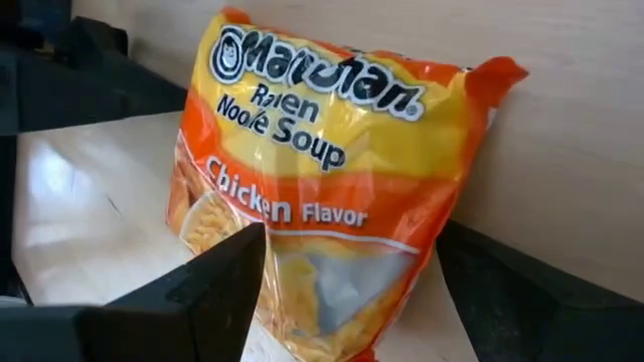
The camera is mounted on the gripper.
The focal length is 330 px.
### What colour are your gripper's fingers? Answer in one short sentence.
The gripper's fingers are black.

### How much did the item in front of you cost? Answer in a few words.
Can't tell from the photo.

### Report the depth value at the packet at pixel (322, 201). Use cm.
10.3

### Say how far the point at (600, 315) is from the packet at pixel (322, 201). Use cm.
6.9

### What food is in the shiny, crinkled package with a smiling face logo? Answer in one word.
Ramen

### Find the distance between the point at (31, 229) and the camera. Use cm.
42.3

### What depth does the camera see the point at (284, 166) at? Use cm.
10.9

